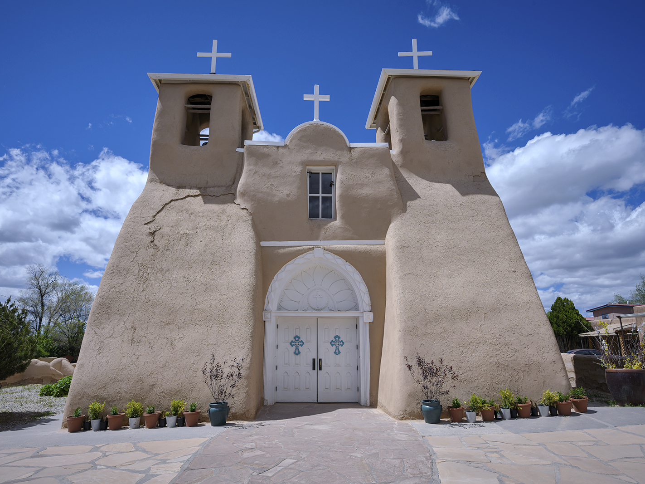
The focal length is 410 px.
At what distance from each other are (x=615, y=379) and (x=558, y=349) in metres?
1.34

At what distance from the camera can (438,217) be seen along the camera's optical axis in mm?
10342

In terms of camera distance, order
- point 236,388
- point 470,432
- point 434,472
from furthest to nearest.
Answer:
point 236,388
point 470,432
point 434,472

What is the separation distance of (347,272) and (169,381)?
4737mm

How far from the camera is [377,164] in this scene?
35.8 ft

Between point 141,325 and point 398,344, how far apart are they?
5.66 meters

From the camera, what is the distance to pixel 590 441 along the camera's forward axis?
20.6 feet

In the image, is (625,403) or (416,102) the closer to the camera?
(625,403)

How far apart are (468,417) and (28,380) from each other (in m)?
17.6

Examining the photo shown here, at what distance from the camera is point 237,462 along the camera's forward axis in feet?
17.7

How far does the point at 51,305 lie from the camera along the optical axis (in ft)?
113

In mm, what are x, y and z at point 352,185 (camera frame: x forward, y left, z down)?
(10711, -795, -1479)

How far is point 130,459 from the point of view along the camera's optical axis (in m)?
5.70

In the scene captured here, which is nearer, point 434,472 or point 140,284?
point 434,472

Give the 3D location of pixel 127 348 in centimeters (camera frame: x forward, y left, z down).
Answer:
(868, 419, 229)

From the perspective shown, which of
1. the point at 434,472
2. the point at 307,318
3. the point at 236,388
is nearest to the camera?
the point at 434,472

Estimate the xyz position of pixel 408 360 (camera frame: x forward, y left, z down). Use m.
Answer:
(8.64, -1.81, 2.51)

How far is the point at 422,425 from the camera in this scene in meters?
7.71

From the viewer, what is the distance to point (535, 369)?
8.69 meters

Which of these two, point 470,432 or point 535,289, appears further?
point 535,289

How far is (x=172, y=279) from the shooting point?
935 cm

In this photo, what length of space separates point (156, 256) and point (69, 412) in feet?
11.9

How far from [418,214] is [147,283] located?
6747mm
